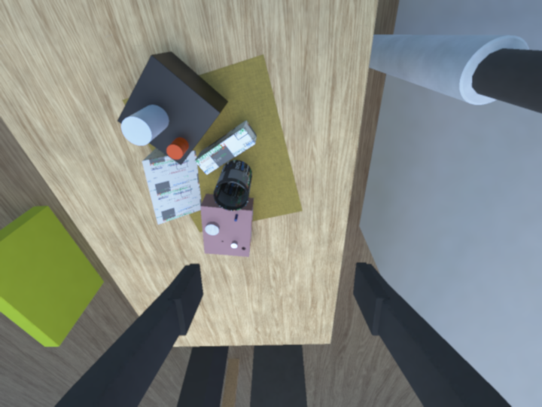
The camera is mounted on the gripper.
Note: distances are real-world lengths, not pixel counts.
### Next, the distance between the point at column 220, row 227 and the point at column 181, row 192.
104 mm.

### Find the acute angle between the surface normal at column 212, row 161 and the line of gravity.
0°.

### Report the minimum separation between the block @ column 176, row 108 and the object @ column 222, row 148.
13 mm.

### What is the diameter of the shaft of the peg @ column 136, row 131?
36 mm.

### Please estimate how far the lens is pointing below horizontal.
55°.

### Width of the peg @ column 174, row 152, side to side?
22 mm.

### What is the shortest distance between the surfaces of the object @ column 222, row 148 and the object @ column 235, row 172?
13 mm.

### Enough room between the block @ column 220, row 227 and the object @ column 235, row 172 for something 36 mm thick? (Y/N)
N.

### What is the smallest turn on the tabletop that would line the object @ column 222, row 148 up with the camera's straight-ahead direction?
56°.

